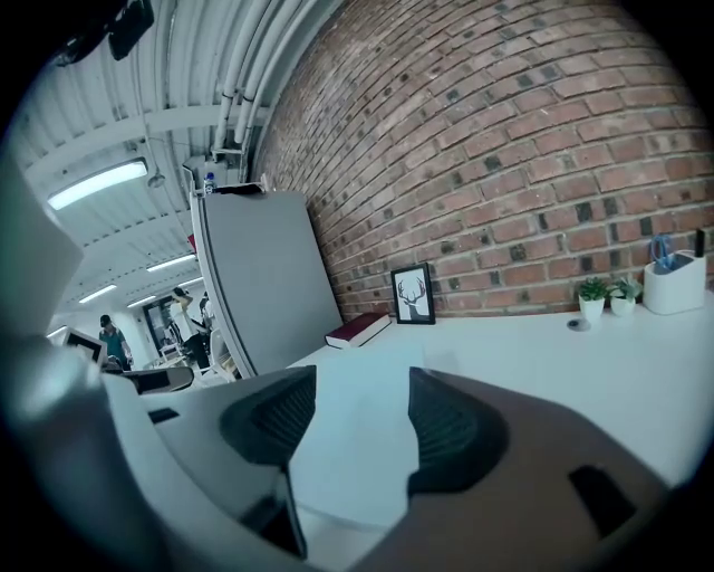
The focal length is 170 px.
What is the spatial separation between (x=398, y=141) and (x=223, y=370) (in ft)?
7.055

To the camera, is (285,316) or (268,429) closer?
(268,429)

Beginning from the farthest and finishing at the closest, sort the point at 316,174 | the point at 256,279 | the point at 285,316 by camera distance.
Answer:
1. the point at 316,174
2. the point at 285,316
3. the point at 256,279

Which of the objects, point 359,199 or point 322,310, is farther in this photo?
point 322,310

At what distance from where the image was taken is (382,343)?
1.718 feet

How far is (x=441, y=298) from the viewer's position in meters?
0.535

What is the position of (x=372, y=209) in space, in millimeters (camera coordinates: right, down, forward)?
(50, -302, 633)

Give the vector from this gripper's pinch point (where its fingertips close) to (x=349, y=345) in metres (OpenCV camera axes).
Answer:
(-0.024, 0.138, 0.411)

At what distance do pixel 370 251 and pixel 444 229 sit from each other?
322 mm

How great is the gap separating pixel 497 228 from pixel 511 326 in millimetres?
256

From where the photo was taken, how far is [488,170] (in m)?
0.319

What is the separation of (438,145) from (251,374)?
1.050m

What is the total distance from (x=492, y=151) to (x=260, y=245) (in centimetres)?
88.7

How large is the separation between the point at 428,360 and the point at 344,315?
703 millimetres

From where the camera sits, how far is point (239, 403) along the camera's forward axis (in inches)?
1.82

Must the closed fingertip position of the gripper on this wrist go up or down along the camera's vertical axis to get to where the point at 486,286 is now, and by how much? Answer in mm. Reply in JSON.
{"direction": "up", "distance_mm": 51}

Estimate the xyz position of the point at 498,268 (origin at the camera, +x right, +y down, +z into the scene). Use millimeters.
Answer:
(376, -46, 381)

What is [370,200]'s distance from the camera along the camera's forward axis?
622 millimetres

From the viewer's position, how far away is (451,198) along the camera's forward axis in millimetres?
415

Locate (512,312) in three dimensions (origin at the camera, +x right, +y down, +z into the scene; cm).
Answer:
(43.0, 7.4, 37.4)

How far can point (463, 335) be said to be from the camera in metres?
0.399

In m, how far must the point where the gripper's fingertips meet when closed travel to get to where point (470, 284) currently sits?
0.486

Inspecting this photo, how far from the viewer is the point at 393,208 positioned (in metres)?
0.565

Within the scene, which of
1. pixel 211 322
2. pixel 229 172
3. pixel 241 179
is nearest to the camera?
pixel 229 172

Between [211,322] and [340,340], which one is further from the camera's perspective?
[211,322]

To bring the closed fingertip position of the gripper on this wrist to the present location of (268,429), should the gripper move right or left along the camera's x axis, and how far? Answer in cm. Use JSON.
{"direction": "left", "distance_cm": 3.1}

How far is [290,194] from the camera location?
0.800 m
